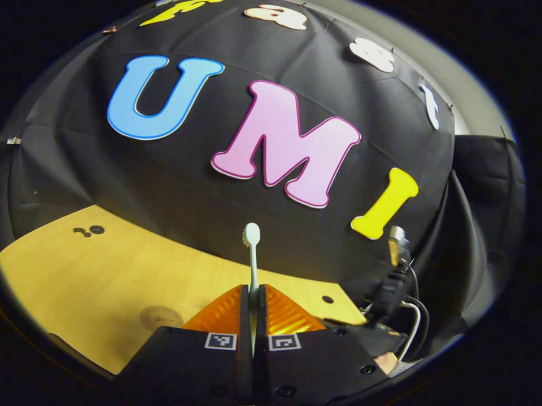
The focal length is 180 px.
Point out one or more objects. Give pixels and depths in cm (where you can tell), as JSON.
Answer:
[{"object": "pale green toothbrush", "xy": [251, 243], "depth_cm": 15.5}, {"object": "round coaster", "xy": [161, 317], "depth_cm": 26.4}, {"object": "tabletop", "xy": [92, 230]}]

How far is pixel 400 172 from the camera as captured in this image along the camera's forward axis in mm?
517

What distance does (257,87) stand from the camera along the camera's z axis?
1.253 ft

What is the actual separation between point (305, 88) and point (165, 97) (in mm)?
381

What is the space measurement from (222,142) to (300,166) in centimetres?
22.4

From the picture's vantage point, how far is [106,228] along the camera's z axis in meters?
0.426

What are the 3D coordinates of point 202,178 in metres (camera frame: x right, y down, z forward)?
(-0.189, -0.079, 0.471)

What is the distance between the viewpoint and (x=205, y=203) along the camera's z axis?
509 mm

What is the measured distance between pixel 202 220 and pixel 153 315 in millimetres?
355

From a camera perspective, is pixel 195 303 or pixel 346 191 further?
pixel 346 191

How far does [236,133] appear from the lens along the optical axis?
0.425 metres

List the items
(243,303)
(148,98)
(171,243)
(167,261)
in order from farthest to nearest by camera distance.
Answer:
(171,243) → (167,261) → (148,98) → (243,303)

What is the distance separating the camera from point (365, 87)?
420 millimetres

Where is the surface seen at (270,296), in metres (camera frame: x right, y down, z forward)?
(0.001, 0.077, 0.115)

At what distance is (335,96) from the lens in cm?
42.3

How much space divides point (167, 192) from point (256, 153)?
29.5 centimetres

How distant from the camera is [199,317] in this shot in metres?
0.080

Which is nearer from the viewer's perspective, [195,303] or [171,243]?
[195,303]
